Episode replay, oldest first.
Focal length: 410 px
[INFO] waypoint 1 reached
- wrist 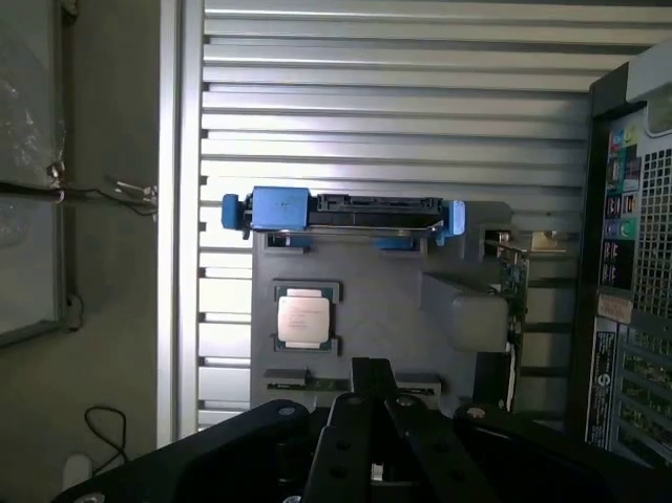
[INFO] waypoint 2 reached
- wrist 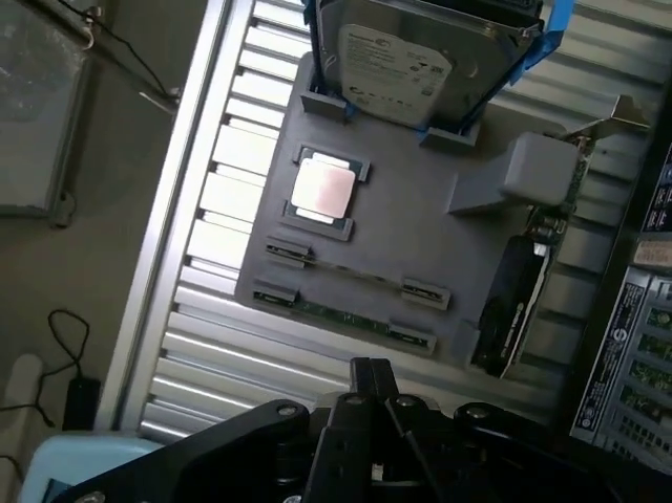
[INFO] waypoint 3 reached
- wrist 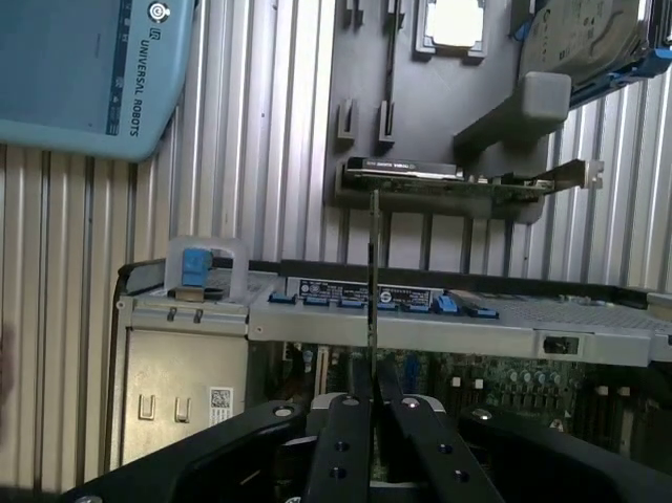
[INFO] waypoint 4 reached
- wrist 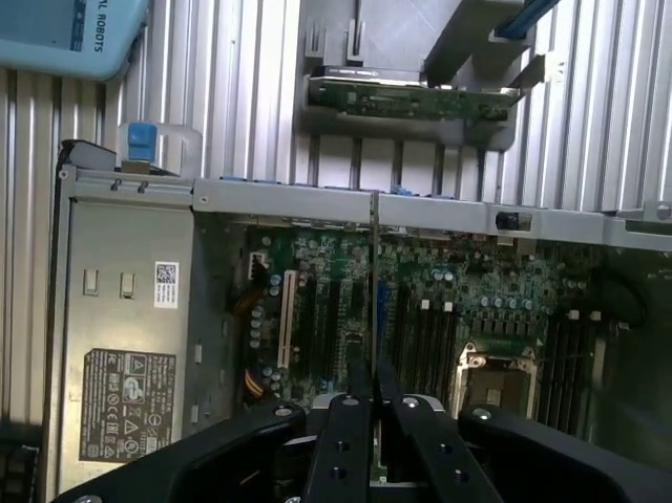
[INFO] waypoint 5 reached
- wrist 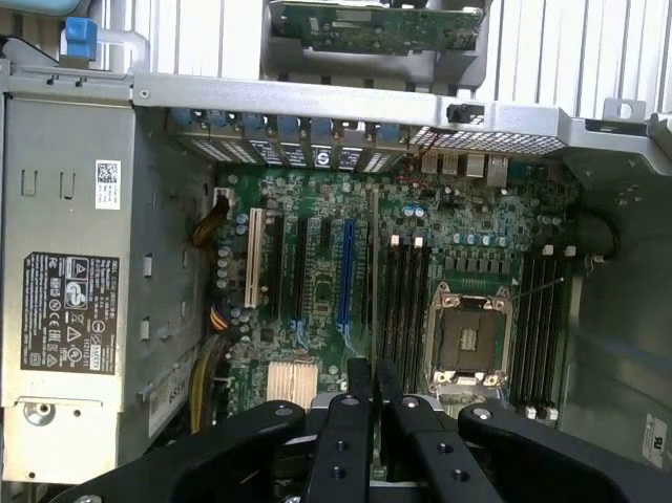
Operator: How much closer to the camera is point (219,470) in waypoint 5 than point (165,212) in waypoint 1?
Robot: 27.4 cm
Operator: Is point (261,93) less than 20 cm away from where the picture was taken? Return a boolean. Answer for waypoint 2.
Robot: False
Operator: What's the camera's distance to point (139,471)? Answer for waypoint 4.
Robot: Roughly 7.8 cm
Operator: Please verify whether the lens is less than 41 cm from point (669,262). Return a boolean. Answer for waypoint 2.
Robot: True
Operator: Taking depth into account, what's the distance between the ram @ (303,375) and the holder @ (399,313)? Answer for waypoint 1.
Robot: Roughly 9.6 cm
